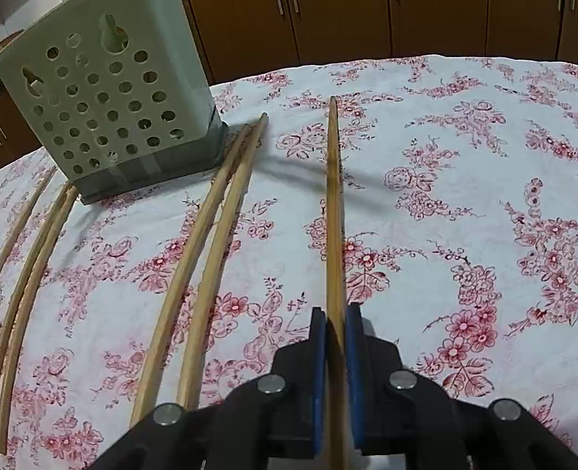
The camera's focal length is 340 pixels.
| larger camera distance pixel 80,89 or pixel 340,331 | pixel 80,89 |
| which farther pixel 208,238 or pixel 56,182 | pixel 56,182 |
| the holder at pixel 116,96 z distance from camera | 17.3 centimeters |
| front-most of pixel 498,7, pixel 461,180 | pixel 461,180 |
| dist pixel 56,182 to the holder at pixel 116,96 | 17.3 centimeters |
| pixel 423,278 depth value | 13.2 centimeters |
